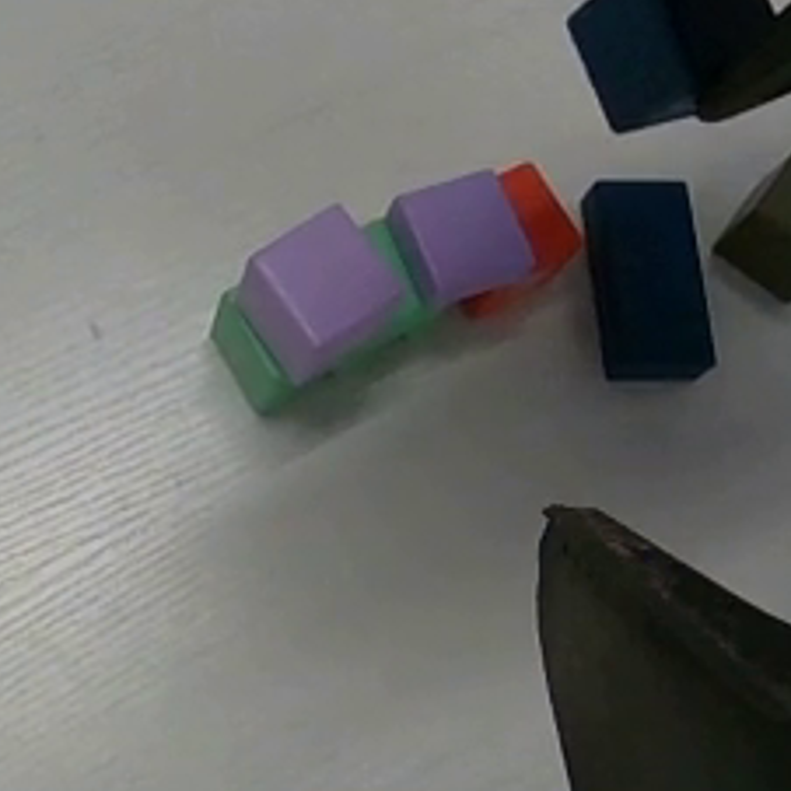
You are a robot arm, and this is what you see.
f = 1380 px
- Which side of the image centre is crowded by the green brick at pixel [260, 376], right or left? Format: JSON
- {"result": "left"}
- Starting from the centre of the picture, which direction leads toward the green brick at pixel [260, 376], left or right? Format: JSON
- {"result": "left"}
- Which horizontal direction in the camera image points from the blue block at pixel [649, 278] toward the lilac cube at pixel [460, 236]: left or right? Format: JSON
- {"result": "left"}
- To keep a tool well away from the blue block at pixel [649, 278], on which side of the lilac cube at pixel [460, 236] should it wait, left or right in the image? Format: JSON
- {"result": "left"}
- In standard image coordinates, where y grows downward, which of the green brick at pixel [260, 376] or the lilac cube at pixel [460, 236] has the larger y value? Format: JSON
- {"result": "the green brick"}
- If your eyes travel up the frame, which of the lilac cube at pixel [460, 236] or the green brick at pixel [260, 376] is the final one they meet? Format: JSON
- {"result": "the lilac cube"}
